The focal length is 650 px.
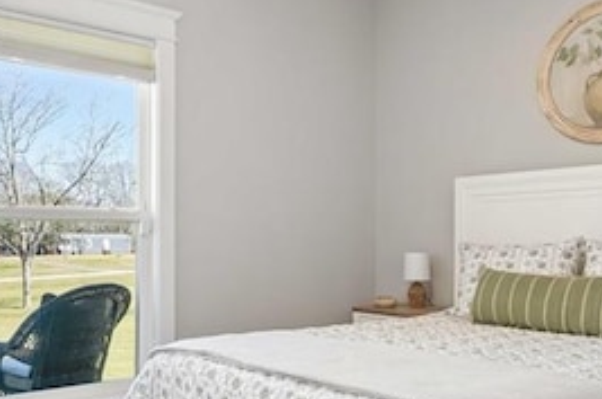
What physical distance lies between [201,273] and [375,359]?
1713 millimetres

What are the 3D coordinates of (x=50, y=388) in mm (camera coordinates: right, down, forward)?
(-1241, 940, 3090)

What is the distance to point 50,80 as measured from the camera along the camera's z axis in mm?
3227

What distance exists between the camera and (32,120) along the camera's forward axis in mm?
3147

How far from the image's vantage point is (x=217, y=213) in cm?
371

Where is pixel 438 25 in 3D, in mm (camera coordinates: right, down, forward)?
(876, -1107, 4312)

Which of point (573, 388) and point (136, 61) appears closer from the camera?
point (573, 388)

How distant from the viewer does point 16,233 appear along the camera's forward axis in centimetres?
303

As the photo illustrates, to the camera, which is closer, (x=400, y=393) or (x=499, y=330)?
(x=400, y=393)

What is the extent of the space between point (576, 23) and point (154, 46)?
2270mm

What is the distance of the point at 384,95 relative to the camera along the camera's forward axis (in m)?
4.65

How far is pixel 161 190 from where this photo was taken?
11.4 ft

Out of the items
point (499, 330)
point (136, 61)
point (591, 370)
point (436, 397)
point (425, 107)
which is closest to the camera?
point (436, 397)

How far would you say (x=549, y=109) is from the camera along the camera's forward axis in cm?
370

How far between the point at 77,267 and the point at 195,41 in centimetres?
141

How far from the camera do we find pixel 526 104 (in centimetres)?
384

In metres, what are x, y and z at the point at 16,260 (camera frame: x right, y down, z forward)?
(-1.36, 0.30, 3.02)

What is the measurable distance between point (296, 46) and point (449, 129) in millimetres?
1114

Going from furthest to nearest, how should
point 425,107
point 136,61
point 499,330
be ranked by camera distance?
point 425,107, point 136,61, point 499,330

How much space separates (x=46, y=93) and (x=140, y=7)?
0.67 m

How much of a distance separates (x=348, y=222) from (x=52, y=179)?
79.9 inches

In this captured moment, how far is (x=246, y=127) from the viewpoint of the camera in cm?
389

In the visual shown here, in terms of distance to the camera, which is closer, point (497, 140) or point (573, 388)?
point (573, 388)
